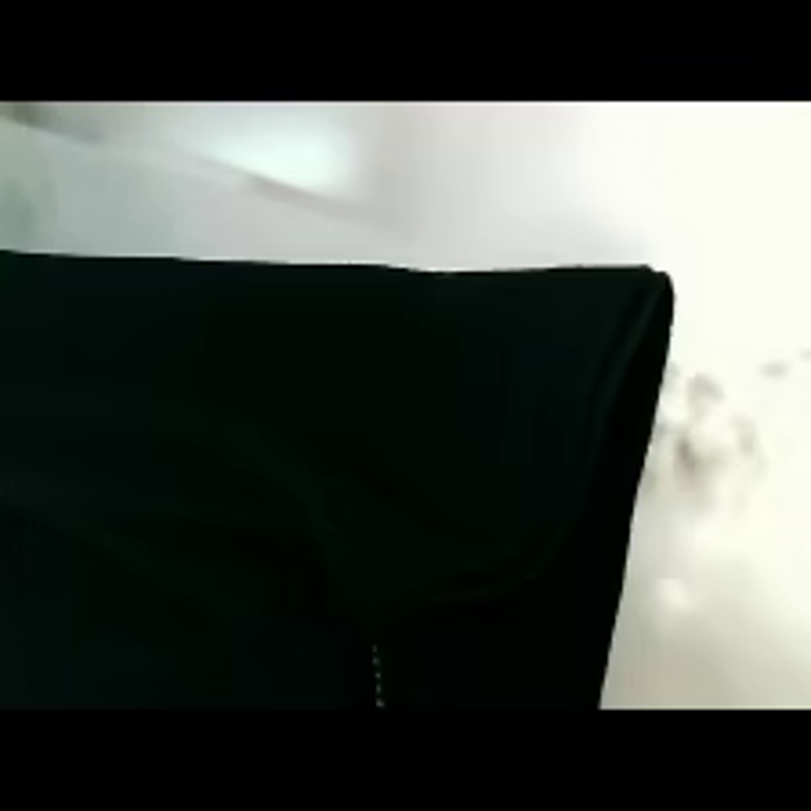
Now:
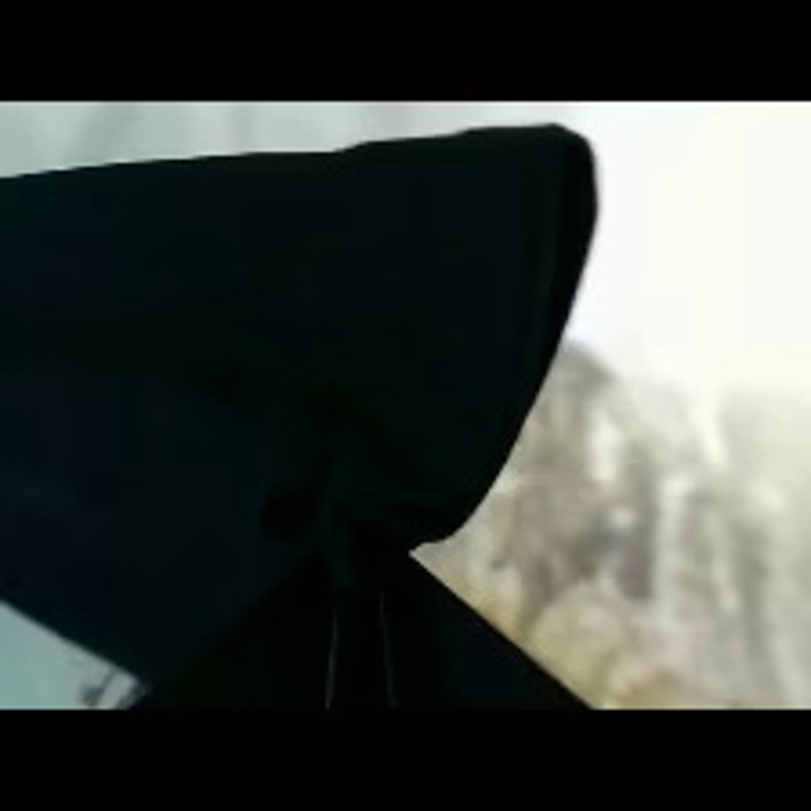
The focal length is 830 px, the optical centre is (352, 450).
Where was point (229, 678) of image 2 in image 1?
on the gripper
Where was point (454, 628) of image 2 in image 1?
on the gripper
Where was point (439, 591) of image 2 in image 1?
on the gripper
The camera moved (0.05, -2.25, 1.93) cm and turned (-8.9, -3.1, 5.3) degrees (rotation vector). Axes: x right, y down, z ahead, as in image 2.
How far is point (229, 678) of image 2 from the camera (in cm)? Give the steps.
Match in image 1: it moves with the camera, so can't triangulate
Depth ≈ 12.9 cm
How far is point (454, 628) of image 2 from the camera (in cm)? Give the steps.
Match in image 1: it moves with the camera, so can't triangulate
Depth ≈ 15.3 cm
